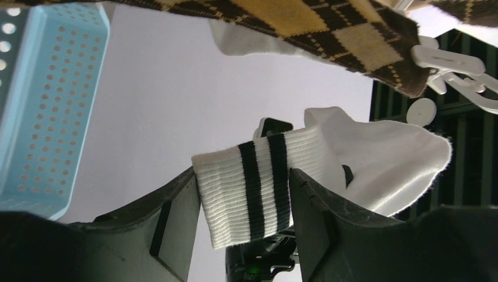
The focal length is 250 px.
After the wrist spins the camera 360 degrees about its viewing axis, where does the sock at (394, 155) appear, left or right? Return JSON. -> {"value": "right"}
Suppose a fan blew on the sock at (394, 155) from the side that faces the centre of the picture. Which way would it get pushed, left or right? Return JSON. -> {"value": "right"}
